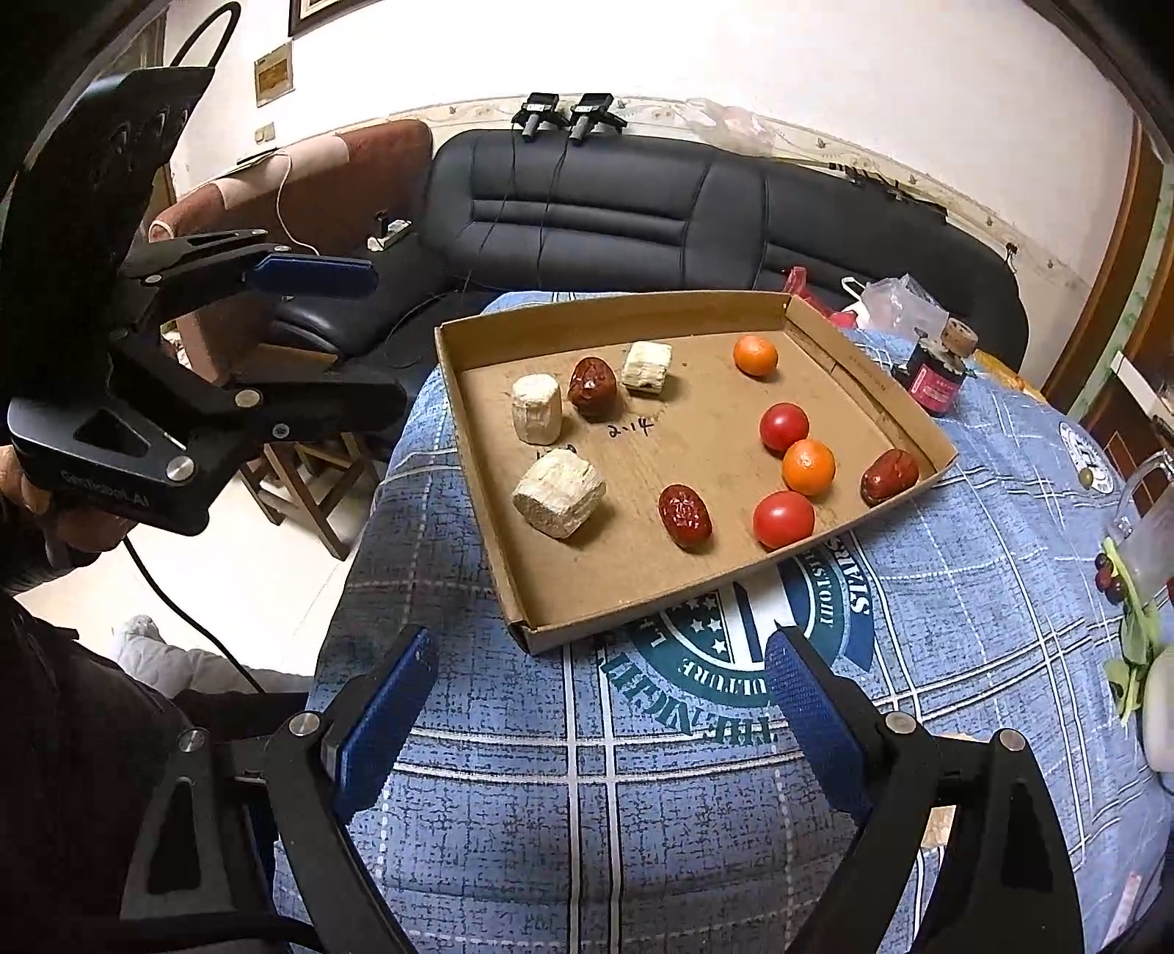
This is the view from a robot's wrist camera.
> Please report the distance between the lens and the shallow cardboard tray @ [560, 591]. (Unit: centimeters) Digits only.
19.6
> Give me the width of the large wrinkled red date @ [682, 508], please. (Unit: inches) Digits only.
0.8
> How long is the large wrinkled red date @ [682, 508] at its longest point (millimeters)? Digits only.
32
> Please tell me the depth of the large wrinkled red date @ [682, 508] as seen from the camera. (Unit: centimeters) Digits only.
20.9
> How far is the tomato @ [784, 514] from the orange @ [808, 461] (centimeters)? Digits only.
4.6
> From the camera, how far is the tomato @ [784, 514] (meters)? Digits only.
0.205
